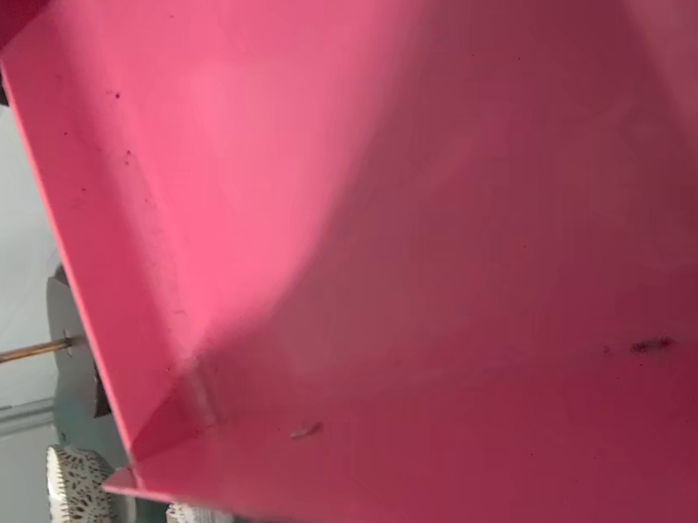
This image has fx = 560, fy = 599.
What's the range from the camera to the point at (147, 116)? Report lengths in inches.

About 6.0 in

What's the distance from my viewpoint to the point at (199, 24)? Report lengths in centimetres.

About 11.9 cm

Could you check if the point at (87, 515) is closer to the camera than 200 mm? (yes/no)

No

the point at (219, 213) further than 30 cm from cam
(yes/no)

No

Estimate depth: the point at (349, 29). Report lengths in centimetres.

About 8.6 cm

